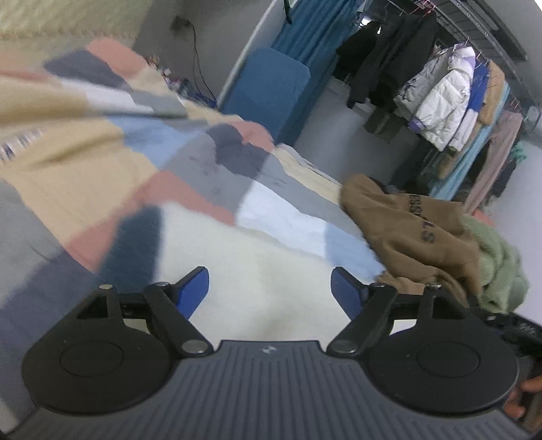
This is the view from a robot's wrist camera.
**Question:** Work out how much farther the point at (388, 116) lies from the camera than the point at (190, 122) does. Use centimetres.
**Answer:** Approximately 125.6 centimeters.

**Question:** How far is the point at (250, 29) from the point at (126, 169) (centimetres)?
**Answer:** Approximately 124.7 centimeters.

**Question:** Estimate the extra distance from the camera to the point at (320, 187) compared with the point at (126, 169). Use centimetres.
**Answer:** Approximately 40.8 centimeters.

